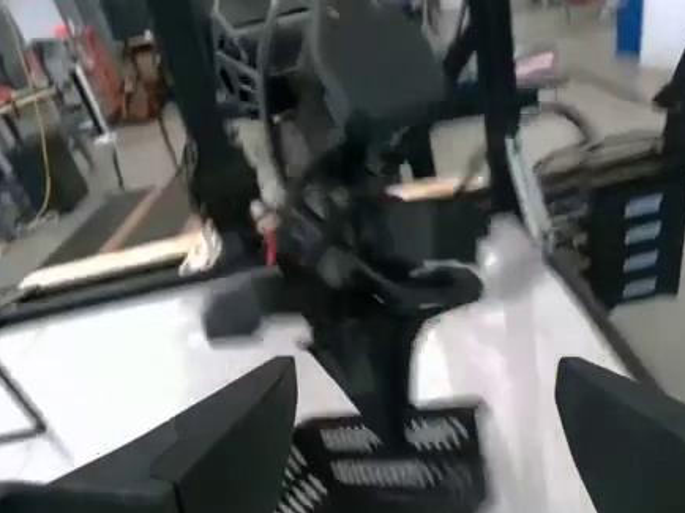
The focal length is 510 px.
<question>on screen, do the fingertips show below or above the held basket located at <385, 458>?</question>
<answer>above</answer>
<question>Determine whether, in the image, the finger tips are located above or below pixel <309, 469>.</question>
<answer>above</answer>
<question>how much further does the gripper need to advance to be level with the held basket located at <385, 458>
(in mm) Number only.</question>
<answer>148</answer>
